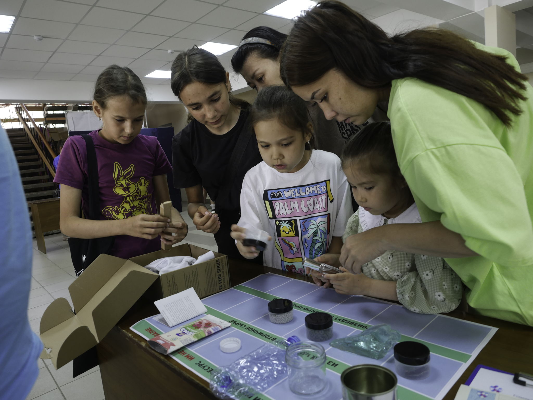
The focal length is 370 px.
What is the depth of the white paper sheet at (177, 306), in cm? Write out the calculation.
Edges: (161, 315), (199, 299)
Physical size: about 13.3 cm
Apparent size = sqrt((199 - 161)^2 + (315 - 299)^2) = 41 px
Distance = focal length * physical size / apparent size = 370 * 13.3 / 41 = 120.0 cm
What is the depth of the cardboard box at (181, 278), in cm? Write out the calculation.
Edges: (145, 292), (228, 270)
Physical size: about 31.0 cm
Apparent size = sqrt((228 - 145)^2 + (292 - 270)^2) = 86 px
Distance = focal length * physical size / apparent size = 370 * 31.0 / 86 = 133.4 cm
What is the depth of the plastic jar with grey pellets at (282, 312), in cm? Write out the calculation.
Edges: (268, 309), (293, 309)
Physical size: about 7.1 cm
Apparent size = 293 - 268 = 25 px
Distance = focal length * physical size / apparent size = 370 * 7.1 / 25 = 105.1 cm
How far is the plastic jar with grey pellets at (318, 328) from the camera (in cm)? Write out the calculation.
Edges: (318, 312), (318, 341)
Physical size: about 7.5 cm
Apparent size = 341 - 312 = 29 px
Distance = focal length * physical size / apparent size = 370 * 7.5 / 29 = 95.7 cm
